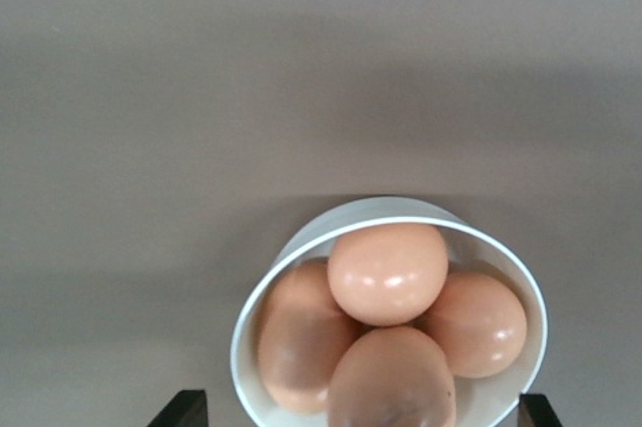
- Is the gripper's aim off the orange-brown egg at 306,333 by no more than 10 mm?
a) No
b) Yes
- a) No
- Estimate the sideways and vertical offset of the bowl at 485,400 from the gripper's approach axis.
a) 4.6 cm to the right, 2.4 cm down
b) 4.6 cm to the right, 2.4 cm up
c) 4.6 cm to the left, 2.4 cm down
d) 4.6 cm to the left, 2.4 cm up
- a) 4.6 cm to the right, 2.4 cm down
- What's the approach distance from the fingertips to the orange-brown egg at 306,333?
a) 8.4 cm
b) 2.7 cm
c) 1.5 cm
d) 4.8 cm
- b) 2.7 cm
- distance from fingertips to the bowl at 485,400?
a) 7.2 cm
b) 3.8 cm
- a) 7.2 cm
